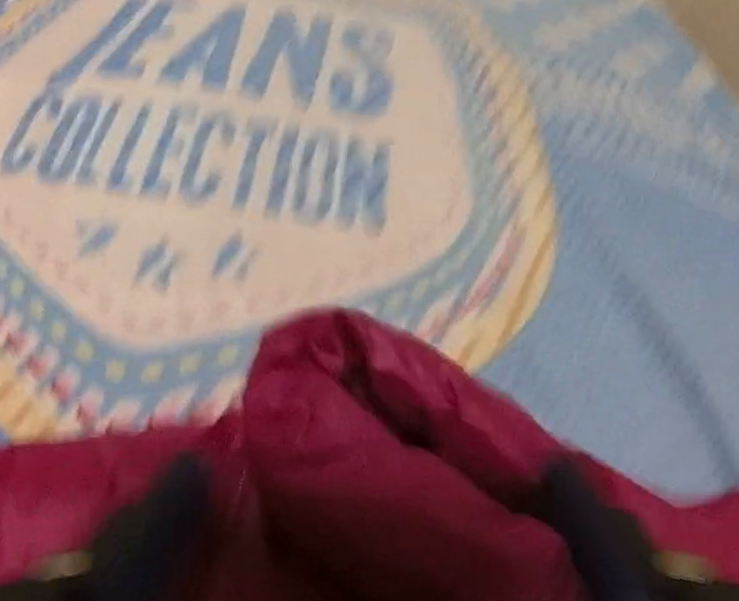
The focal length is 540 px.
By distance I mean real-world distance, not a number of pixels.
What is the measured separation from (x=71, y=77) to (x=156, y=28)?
0.060 metres

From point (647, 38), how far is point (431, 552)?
537 mm

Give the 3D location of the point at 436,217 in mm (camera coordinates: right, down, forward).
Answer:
(29, -35, 225)

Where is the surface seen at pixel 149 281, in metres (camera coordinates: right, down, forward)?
(-0.077, -0.007, 0.176)

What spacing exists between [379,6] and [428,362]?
28.6cm

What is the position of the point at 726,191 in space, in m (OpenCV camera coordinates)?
(0.259, -0.082, 0.321)

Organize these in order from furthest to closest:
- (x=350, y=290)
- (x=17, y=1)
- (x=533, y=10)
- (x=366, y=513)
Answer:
(x=533, y=10) → (x=17, y=1) → (x=350, y=290) → (x=366, y=513)

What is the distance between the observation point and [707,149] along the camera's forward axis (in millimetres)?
346

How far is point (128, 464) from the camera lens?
0.115 m

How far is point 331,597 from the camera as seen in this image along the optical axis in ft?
0.340

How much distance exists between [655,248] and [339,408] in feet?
0.727

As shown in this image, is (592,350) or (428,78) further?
(428,78)

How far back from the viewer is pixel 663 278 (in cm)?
24.7

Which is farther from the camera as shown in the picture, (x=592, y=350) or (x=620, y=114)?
(x=620, y=114)

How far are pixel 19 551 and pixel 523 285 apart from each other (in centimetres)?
20.1

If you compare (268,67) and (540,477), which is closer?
(540,477)

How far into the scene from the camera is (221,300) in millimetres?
180

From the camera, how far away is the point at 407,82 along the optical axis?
27.2cm

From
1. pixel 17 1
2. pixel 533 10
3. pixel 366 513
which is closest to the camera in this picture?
pixel 366 513

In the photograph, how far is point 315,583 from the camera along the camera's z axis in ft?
0.344

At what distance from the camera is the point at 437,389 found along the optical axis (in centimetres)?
11.7

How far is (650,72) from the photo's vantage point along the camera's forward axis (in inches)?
15.33

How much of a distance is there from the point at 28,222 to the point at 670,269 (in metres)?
0.302
